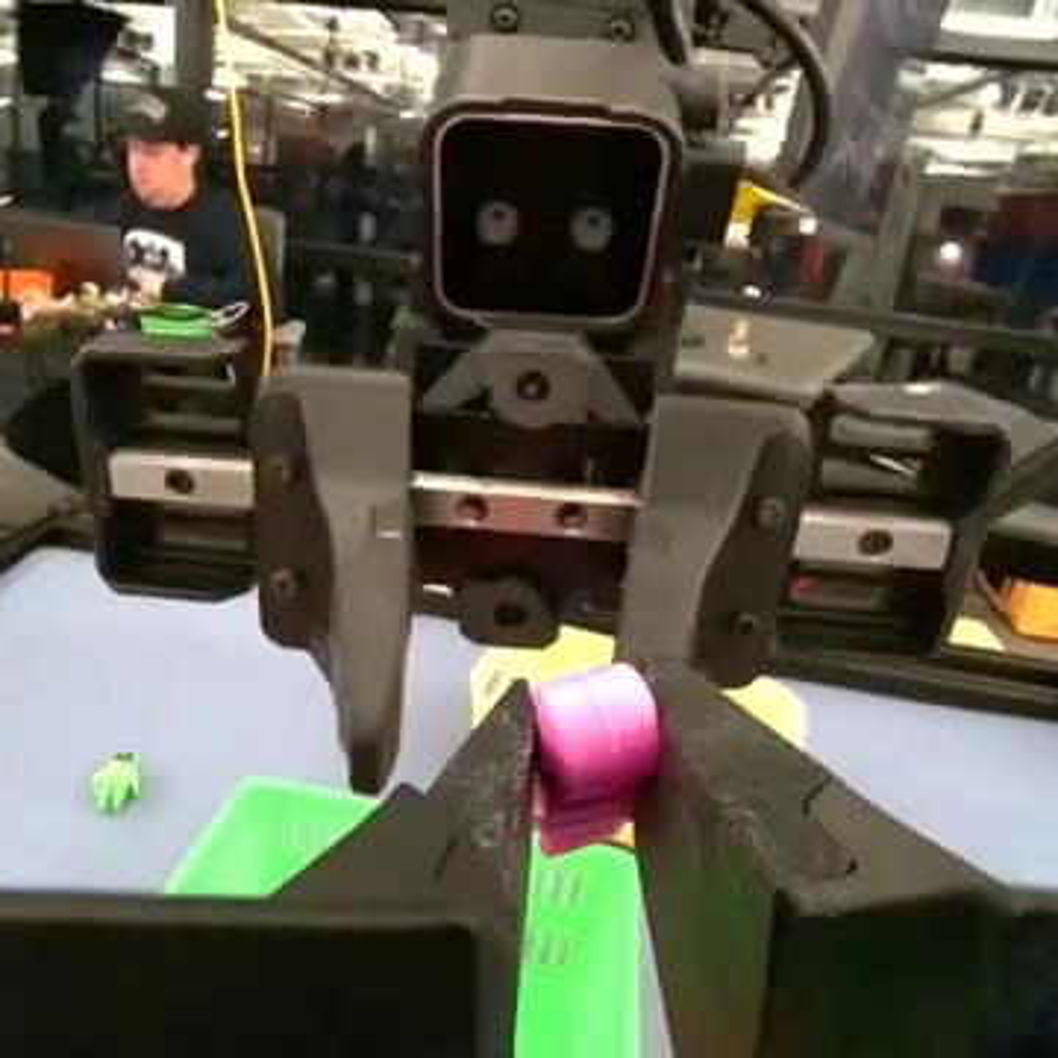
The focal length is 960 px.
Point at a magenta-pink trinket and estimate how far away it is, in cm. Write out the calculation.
Location: (595, 733)
Endpoints: (594, 669), (603, 839)
Span in the image = √((603 − 594)² + (839 − 669)²) = 170 px
True span ≈ 1.7 cm
Depth = focal length × true span / span in the image = 960 × 1.7 / 170 = 9.6 cm
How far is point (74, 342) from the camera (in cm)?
207.0
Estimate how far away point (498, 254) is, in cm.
19.5
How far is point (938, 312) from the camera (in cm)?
337.1
